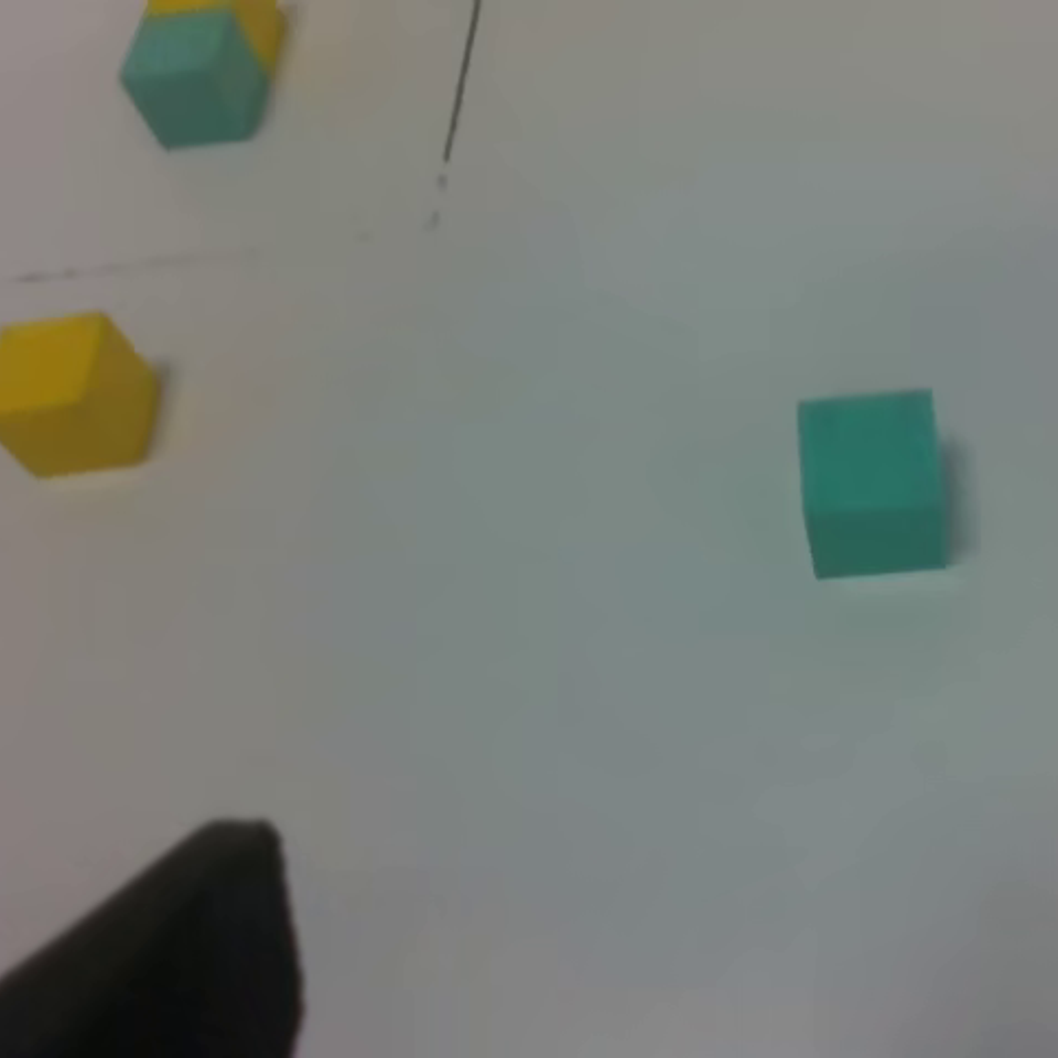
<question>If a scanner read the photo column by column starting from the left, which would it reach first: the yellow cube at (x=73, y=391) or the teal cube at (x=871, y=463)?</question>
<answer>The yellow cube</answer>
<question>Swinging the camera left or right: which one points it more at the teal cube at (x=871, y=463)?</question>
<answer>Right</answer>
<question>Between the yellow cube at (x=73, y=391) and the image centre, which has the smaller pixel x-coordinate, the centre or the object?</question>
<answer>The object</answer>
